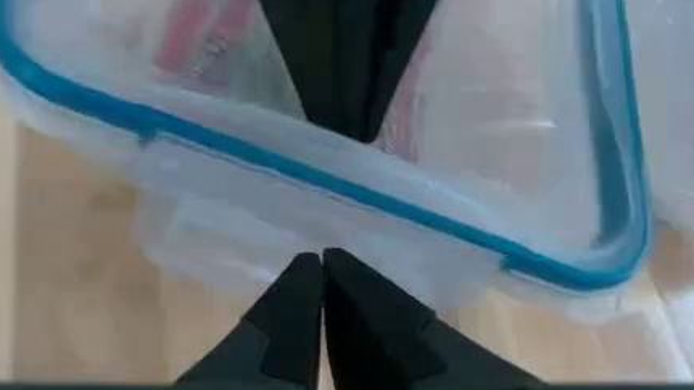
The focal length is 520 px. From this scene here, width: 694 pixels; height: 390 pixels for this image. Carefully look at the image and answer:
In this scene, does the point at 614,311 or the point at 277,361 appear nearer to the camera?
the point at 277,361

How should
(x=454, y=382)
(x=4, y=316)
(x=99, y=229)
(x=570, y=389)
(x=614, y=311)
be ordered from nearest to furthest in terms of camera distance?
(x=570, y=389), (x=454, y=382), (x=4, y=316), (x=99, y=229), (x=614, y=311)

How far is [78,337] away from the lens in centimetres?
14.4

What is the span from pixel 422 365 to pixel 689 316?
0.791 feet

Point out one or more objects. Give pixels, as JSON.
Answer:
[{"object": "red candy", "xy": [200, 15]}, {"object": "blue-rimmed lid", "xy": [168, 73]}]

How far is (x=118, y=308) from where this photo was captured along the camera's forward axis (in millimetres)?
151

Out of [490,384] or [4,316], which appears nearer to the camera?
[490,384]

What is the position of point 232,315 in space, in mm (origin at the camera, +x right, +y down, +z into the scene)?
(-37, 39, 166)

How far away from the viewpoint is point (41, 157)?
6.22 inches

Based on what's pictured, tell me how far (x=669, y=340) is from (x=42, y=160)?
26.0 centimetres

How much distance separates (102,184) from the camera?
0.16m

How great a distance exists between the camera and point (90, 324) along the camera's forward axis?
0.481 feet

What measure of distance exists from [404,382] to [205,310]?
0.11 m

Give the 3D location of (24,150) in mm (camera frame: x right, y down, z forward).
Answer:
(-104, -14, 156)

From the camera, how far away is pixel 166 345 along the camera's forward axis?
15.4 cm

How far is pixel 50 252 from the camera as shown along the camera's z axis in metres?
0.15

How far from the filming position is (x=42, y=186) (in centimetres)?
15.5

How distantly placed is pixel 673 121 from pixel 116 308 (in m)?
0.25
